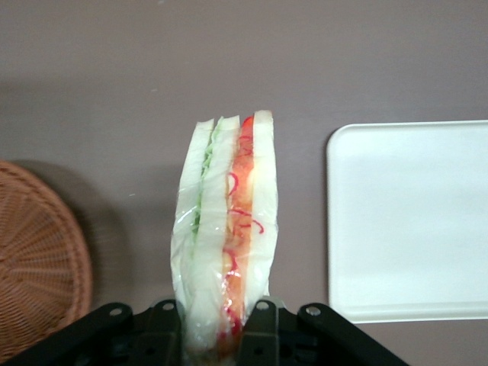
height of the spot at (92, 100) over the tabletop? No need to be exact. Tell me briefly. It's 0 centimetres up.
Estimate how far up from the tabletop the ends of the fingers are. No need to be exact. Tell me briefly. I'd estimate 23 centimetres.
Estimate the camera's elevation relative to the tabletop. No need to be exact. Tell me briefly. The camera is at 39 centimetres.
